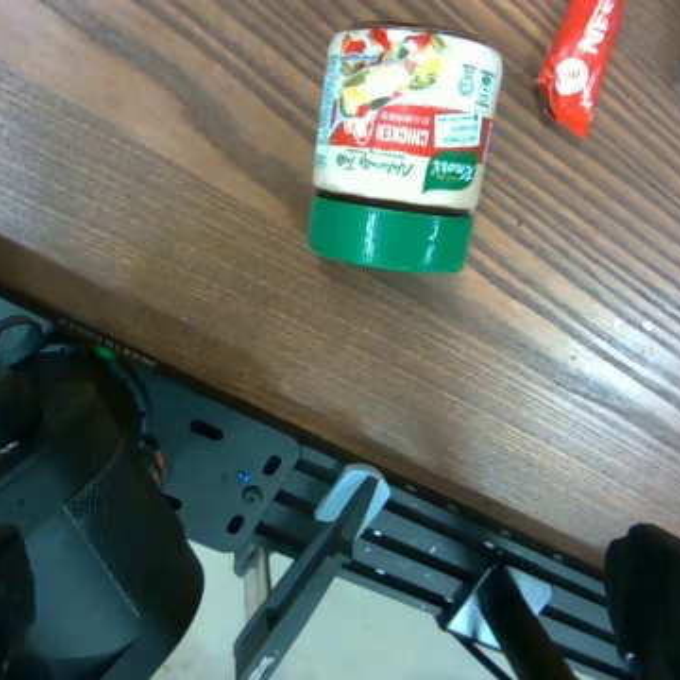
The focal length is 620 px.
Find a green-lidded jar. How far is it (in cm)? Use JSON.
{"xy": [412, 74], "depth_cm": 20.9}
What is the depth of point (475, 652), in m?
0.348
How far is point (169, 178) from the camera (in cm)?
26.8
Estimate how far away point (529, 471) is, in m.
0.343
